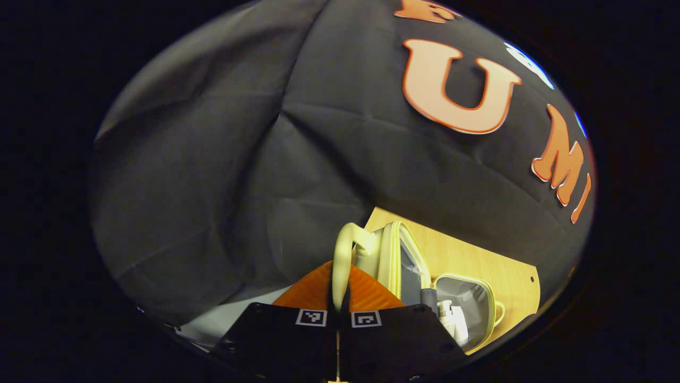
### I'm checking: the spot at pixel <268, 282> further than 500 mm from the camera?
yes

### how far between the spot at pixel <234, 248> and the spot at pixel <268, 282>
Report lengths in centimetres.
~31.1 cm

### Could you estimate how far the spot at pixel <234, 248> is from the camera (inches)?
Roughly 21.2 in from the viewpoint.

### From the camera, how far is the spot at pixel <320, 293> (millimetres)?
Estimated at 87 mm.

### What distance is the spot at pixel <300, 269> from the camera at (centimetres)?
Maybe 73.4 cm.

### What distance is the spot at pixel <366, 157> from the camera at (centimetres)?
56.2 cm.

